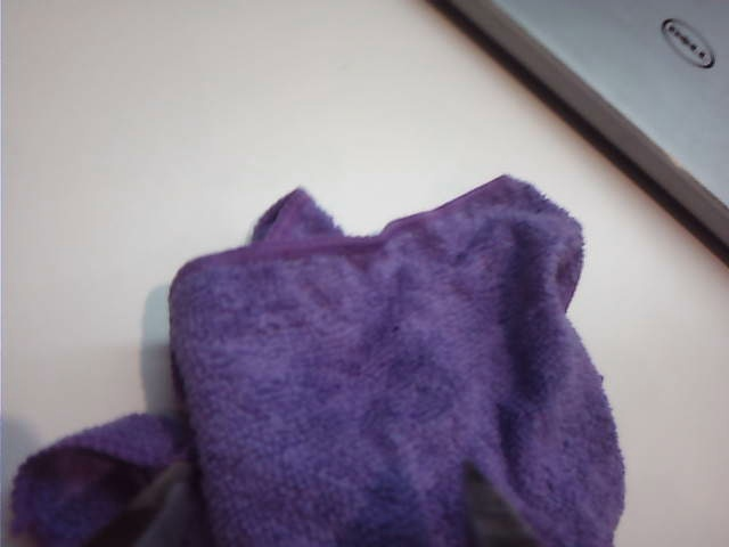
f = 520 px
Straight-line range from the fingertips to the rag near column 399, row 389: 5.3 cm.
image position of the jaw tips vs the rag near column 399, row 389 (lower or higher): Lower.
